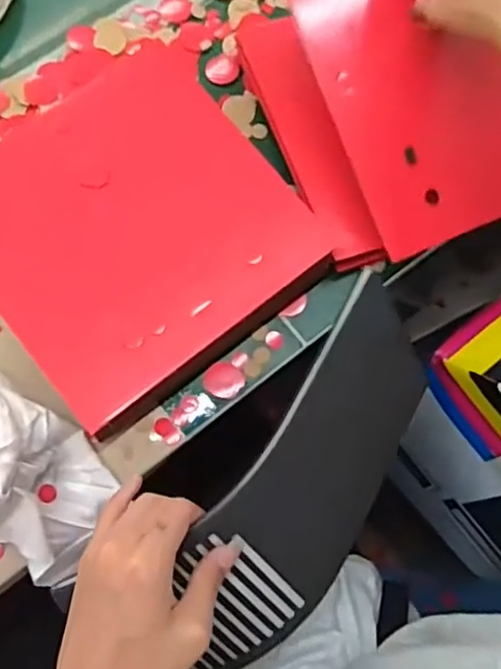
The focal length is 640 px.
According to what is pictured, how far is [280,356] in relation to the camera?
0.502 metres

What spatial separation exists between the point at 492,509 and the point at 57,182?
21.06 inches

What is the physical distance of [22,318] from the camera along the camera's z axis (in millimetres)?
449

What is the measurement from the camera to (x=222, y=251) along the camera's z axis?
1.603 ft

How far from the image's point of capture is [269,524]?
39.9 cm

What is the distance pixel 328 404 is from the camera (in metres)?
0.429

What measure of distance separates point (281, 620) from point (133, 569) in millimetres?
144

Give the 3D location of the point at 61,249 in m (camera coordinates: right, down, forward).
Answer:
(-0.137, -0.060, 0.464)

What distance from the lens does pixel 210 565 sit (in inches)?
14.63

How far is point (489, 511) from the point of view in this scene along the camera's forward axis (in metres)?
0.688

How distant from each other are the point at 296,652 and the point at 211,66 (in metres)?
0.501

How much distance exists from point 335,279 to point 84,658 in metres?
0.331

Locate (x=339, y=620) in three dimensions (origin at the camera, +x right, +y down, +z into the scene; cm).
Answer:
(7.4, 24.2, 53.4)

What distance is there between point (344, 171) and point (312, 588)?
0.311 m

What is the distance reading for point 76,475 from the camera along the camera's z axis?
1.530 feet

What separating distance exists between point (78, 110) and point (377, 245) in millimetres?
252

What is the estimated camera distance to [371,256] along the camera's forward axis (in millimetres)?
512

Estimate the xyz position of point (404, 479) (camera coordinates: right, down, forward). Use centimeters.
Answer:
(20.1, 19.2, 84.6)
